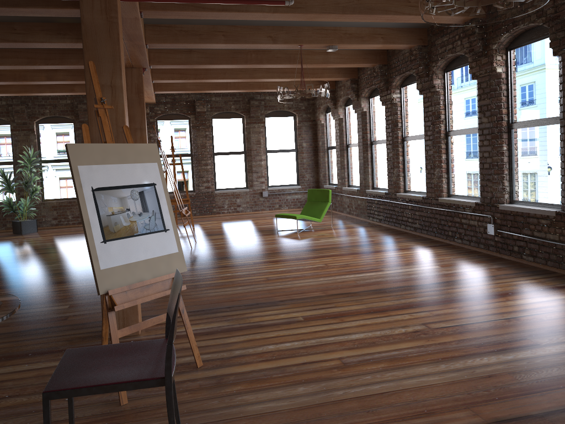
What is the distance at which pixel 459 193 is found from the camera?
7552 mm

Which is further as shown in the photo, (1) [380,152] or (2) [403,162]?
(1) [380,152]

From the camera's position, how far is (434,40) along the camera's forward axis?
7591 mm

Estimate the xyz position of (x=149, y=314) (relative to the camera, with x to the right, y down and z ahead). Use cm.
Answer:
(-127, 119, 464)

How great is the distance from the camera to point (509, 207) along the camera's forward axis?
6189 mm

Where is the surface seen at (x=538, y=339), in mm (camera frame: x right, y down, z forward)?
(1866, 1094, 3558)

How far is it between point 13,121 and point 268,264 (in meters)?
8.91

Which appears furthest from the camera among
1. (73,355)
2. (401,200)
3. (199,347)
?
(401,200)

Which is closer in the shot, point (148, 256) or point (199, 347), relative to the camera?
point (148, 256)

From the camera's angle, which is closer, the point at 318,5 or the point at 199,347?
the point at 199,347

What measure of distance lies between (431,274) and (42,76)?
7.81 meters

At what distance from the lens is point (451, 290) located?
16.3ft

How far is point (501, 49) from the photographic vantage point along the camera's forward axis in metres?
6.29

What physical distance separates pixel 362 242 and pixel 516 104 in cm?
317

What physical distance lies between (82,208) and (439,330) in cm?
279

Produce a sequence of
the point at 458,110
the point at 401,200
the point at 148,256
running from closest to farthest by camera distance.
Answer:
the point at 148,256 < the point at 458,110 < the point at 401,200

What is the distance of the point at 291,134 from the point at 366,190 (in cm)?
403

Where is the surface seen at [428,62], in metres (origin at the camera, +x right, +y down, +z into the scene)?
(2.33, -2.02, 7.79)

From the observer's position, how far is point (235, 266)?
21.8 feet

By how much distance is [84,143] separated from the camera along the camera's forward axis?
314 centimetres

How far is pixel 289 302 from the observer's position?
4.81 meters

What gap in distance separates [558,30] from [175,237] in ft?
14.9

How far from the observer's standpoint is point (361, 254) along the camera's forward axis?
7024mm
